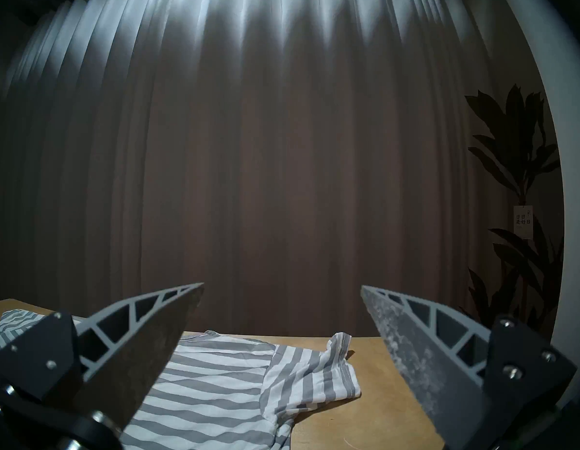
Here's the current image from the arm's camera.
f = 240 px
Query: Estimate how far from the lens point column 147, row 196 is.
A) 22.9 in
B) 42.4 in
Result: B) 42.4 in
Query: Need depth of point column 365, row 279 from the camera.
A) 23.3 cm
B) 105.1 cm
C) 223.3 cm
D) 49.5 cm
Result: B) 105.1 cm
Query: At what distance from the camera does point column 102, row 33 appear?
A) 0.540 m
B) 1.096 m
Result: B) 1.096 m
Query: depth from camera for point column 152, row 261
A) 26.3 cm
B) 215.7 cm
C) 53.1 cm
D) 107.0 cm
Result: D) 107.0 cm
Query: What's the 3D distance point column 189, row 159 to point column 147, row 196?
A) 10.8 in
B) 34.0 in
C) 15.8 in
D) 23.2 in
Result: A) 10.8 in
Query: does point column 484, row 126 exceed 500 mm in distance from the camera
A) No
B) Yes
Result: B) Yes
